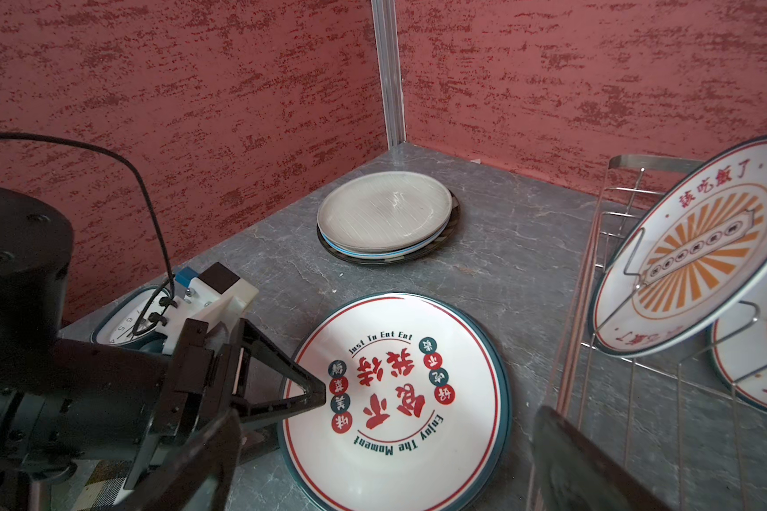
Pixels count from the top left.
(1) After spinning the image a half circle, would the dish rack seen at (671, 426) lie right or left of centre?
A. right B. left
Solution: B.
(2) In a selfie-style mirrored version of this photo, is the dish rack seen at (671, 426) on the left side?
A. yes B. no
Solution: A.
